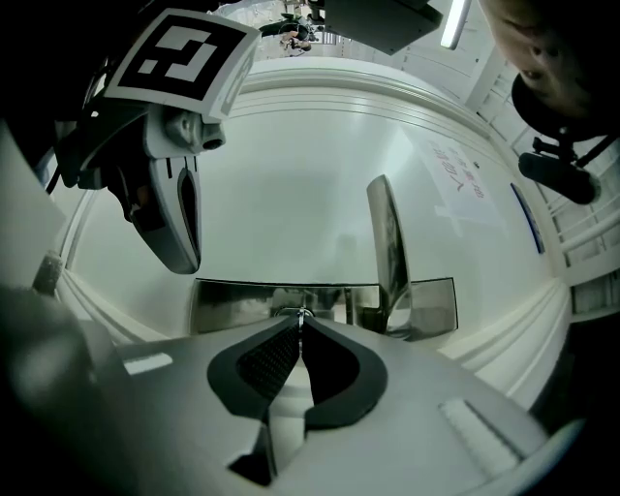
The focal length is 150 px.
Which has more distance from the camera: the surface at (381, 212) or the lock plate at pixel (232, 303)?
The lock plate at pixel (232, 303).

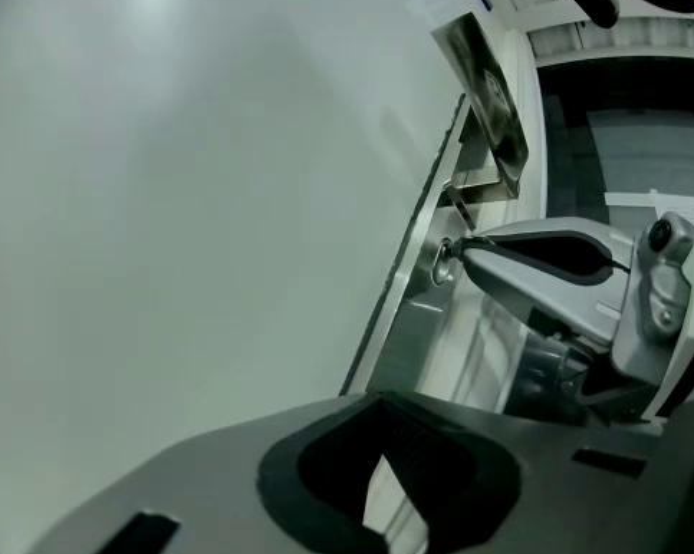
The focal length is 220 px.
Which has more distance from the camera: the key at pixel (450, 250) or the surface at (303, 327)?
The key at pixel (450, 250).

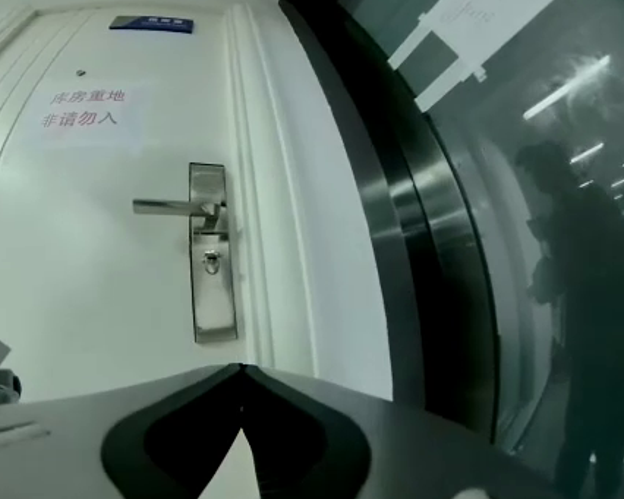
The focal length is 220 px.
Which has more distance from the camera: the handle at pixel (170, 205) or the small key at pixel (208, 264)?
The small key.

